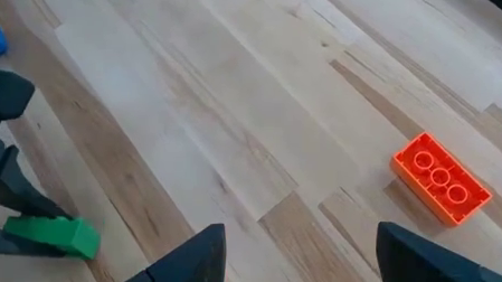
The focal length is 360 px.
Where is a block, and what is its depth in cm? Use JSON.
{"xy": [454, 195], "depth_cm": 25.9}
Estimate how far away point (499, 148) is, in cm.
28.0
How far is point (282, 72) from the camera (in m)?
0.326
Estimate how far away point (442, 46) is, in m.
0.310
